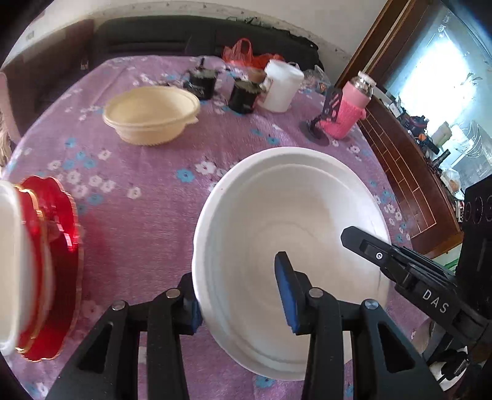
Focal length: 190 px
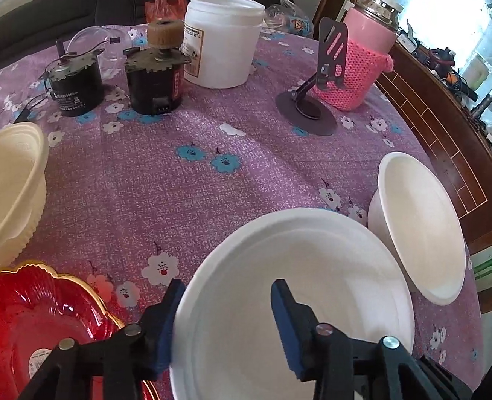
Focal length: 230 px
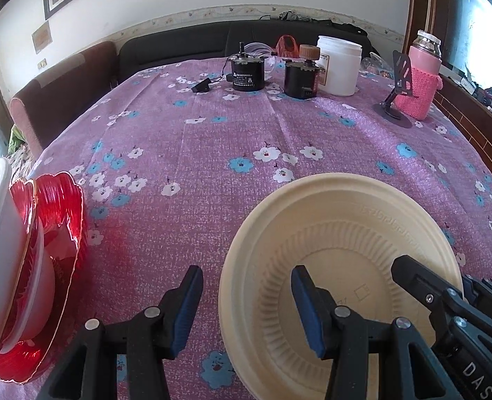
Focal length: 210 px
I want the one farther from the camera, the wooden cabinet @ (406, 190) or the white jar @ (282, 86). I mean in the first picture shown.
The wooden cabinet, I'd say.

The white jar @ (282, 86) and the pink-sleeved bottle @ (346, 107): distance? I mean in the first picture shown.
Just about 15.7 cm.

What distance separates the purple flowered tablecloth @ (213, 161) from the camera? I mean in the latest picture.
Close to 21.3 cm.

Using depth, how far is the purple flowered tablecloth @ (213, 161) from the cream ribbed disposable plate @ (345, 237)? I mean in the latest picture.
I get 14.3 cm.

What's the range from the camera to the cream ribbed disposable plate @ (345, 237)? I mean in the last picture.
Looks like 14.2 cm.

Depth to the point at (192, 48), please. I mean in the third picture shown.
Estimated at 112.0 cm.

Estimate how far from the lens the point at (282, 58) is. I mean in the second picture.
Roughly 33.7 cm.

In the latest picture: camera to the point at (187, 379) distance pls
I'd estimate 8.9 cm.

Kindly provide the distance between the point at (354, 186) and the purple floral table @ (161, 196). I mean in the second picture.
18.7 cm or so.

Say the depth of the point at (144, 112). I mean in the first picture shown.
The camera is 26.0 cm from the point at (144, 112).

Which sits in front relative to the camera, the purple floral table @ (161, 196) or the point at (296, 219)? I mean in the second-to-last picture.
The point at (296, 219).

